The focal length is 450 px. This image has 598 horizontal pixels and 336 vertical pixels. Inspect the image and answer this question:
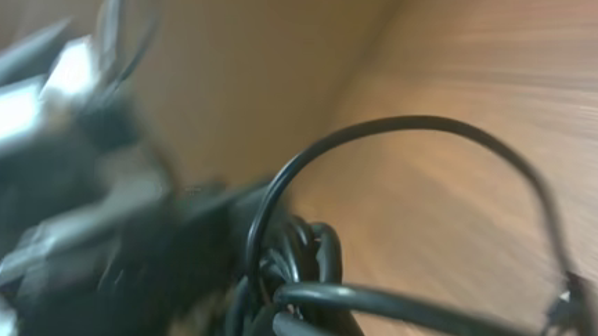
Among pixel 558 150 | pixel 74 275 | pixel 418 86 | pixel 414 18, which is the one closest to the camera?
pixel 74 275

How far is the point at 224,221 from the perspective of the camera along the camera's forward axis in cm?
18.0

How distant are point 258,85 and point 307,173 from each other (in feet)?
0.67

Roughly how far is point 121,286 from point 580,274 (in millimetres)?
318

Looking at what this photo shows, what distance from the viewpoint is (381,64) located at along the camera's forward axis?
0.78m

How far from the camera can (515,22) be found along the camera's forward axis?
50.1 cm

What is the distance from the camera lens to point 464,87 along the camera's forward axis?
0.54 metres

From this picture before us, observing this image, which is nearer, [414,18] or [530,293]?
[530,293]

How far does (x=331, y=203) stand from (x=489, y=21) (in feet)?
1.19

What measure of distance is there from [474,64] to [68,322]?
0.51m

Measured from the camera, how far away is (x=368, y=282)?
1.853ft

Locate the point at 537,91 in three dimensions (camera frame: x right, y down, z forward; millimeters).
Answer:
(234, -75, 432)

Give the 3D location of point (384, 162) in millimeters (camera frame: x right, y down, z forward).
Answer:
(123, -8, 642)

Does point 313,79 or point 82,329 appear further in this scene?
point 313,79

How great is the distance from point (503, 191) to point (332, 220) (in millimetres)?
331

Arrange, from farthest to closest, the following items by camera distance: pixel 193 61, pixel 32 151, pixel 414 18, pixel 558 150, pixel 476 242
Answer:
pixel 193 61
pixel 414 18
pixel 476 242
pixel 558 150
pixel 32 151

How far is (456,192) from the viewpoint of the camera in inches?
18.96

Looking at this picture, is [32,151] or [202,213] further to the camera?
[202,213]

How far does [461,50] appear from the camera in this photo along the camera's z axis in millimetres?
576

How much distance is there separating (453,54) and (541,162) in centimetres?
24.3

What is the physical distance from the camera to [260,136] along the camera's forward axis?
934 mm

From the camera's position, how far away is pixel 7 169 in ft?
0.47

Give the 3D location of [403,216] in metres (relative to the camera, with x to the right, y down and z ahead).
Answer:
(0.129, 0.060, 0.551)
